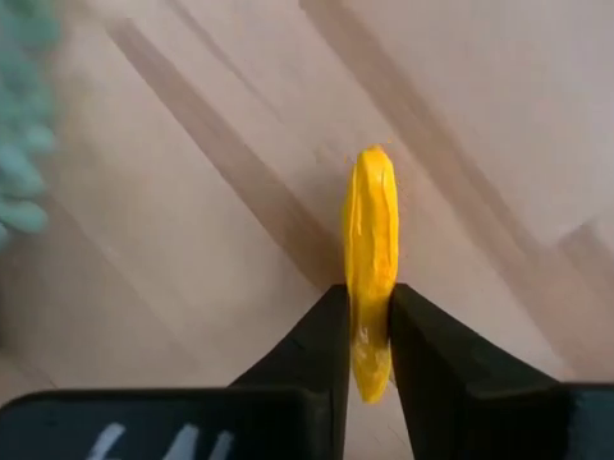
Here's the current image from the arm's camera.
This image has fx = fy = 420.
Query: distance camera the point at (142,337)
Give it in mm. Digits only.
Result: 132
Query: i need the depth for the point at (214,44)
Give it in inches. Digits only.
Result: 4.4
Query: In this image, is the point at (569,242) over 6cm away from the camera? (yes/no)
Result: Yes
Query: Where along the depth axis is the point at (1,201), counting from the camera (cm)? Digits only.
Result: 10.0
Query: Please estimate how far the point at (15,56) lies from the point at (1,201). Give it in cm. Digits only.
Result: 3.5
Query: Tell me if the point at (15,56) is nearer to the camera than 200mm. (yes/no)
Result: Yes
